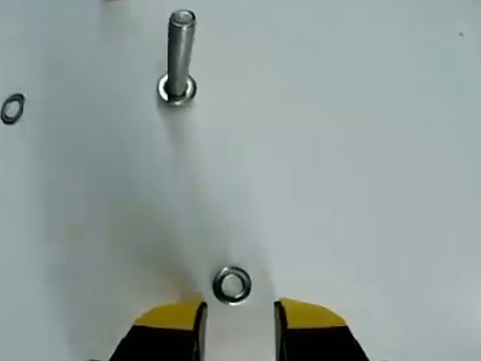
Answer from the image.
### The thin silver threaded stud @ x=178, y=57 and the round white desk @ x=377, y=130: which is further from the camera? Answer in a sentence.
Between the round white desk @ x=377, y=130 and the thin silver threaded stud @ x=178, y=57, the one that lies farther from the camera is the round white desk.

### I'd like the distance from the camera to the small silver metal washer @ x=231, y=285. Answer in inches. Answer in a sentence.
Looking through the camera, the small silver metal washer @ x=231, y=285 is about 5 in away.

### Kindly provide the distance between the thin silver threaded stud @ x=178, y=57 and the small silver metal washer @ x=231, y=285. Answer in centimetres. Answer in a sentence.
Measured in 3D, the distance from the thin silver threaded stud @ x=178, y=57 to the small silver metal washer @ x=231, y=285 is 11 cm.

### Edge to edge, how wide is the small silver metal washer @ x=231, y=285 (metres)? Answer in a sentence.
The true width of the small silver metal washer @ x=231, y=285 is 0.02 m.

